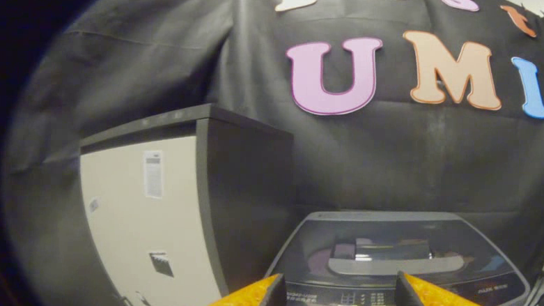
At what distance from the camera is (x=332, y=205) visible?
2.114 feet

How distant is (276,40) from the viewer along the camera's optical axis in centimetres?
78.9

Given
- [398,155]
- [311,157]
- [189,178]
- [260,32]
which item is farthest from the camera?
[260,32]

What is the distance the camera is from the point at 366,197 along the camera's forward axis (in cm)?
60.3

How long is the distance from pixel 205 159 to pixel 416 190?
58.0 cm

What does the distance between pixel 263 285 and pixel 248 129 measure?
0.780 feet

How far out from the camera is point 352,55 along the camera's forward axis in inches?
25.69

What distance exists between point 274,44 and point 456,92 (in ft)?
2.181

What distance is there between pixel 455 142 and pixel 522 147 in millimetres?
281

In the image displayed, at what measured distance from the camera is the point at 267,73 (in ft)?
2.545

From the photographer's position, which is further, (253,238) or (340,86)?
(340,86)

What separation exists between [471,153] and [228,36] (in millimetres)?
1058

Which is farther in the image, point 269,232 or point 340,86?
point 340,86

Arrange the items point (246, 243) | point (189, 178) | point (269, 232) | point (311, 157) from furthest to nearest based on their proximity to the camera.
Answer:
point (311, 157) → point (269, 232) → point (246, 243) → point (189, 178)

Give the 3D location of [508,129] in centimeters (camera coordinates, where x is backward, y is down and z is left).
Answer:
(-43.1, -13.3, -71.6)

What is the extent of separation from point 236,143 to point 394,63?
0.597 m

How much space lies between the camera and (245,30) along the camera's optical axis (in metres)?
0.850

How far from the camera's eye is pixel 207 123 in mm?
236

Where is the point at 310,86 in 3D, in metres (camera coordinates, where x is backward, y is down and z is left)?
(-0.696, -0.246, -0.107)

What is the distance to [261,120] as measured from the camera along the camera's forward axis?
2.482 feet

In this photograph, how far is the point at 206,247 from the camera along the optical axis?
0.767 feet

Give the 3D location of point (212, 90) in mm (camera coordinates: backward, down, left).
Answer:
(-850, -281, 246)

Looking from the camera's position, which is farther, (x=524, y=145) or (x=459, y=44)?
(x=459, y=44)
